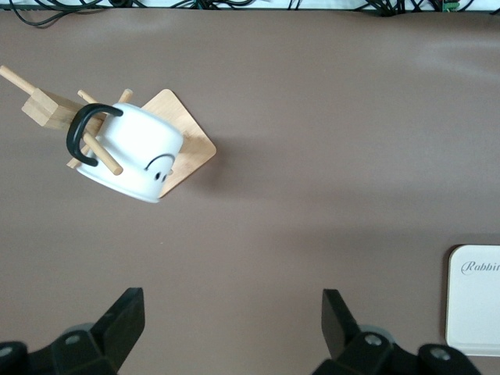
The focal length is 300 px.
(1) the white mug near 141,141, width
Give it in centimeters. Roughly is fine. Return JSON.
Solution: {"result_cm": 10}
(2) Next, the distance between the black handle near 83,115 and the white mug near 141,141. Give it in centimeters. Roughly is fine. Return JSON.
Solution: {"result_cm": 6}
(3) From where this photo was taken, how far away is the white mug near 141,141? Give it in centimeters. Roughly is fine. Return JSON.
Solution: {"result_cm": 32}
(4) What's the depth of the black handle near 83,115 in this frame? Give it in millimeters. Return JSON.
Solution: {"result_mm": 286}
